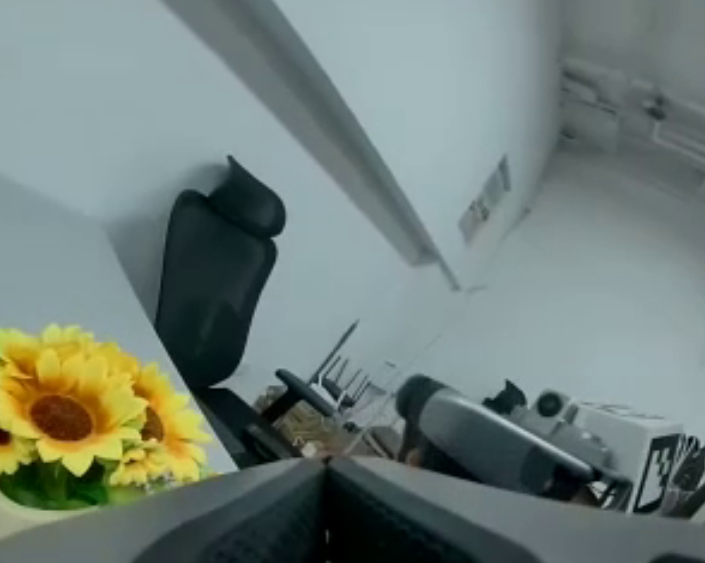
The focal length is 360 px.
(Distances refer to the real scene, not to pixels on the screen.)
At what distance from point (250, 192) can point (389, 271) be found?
1163 mm

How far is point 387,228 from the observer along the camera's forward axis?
71.01 inches

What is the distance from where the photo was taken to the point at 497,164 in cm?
203.9

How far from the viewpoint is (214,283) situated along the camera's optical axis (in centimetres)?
102.8

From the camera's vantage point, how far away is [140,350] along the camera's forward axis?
517 millimetres

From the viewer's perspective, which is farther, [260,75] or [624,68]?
[624,68]

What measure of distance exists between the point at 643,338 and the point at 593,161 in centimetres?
145.8

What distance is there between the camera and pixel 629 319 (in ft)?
7.10

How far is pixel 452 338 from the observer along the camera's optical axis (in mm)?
2606

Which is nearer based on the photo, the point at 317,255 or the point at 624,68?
the point at 317,255

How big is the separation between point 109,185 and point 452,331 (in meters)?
2.36

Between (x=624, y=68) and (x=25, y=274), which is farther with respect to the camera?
(x=624, y=68)

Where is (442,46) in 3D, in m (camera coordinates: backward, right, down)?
(-1.200, 0.344, -0.869)

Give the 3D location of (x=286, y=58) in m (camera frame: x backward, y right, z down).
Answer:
(-0.948, -0.183, -0.652)

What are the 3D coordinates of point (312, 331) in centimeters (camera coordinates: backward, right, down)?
(-183.1, -20.2, 25.8)

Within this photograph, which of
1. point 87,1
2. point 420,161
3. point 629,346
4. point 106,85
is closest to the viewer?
point 87,1

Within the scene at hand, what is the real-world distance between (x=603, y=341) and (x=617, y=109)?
1.56 metres

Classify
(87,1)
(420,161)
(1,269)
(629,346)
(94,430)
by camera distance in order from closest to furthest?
(94,430) < (1,269) < (87,1) < (420,161) < (629,346)

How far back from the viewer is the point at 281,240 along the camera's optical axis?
53.56 inches

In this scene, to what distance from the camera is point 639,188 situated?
239.8 cm

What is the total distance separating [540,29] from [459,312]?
6.263 ft

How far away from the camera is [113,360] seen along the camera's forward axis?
7.74 inches

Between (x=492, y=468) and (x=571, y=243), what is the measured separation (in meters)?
2.85
